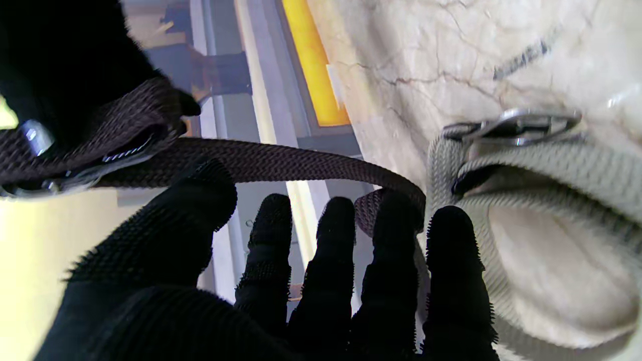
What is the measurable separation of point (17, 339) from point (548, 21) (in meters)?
0.60

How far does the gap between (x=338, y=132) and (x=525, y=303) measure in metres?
0.41

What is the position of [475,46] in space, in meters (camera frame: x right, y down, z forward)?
(0.112, -0.099, 0.188)

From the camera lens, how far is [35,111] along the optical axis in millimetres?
121

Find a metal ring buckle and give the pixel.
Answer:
(516,122)

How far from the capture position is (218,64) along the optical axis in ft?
1.86

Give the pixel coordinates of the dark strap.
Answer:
[280,163]

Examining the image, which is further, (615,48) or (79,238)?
(79,238)

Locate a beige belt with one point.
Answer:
(552, 175)

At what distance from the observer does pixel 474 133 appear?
175 millimetres

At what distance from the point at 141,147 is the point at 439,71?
232mm

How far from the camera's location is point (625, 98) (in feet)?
0.37

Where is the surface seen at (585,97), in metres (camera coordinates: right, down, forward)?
(0.129, -0.044, 0.128)

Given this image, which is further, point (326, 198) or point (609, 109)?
point (326, 198)

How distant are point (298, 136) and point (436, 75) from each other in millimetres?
312

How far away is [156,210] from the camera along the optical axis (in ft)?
0.24

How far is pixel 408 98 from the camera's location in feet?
0.99

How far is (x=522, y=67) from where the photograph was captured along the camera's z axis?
0.16 meters

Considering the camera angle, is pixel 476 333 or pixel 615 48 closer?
pixel 476 333

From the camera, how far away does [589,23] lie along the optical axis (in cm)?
11.9
